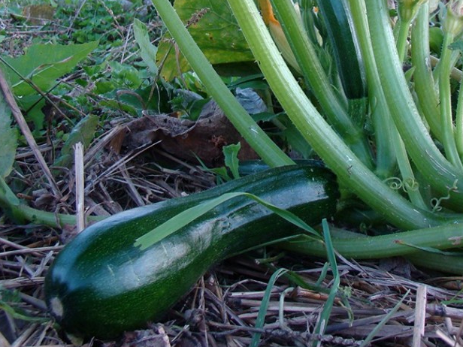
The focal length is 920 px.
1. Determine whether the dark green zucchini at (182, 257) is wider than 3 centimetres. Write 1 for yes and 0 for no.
1
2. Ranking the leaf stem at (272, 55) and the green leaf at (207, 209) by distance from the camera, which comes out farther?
the leaf stem
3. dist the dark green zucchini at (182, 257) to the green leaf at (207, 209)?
about 5.6 centimetres
